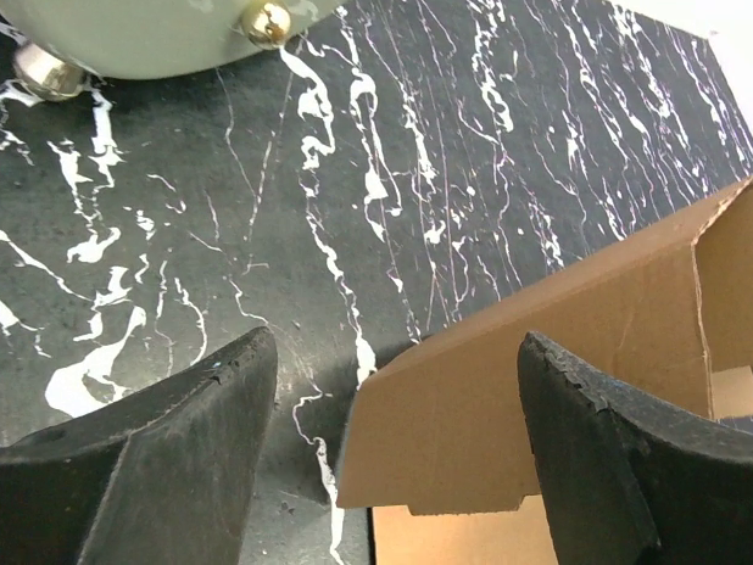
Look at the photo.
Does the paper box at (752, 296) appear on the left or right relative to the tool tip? Right.
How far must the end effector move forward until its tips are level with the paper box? ~0.021 metres.
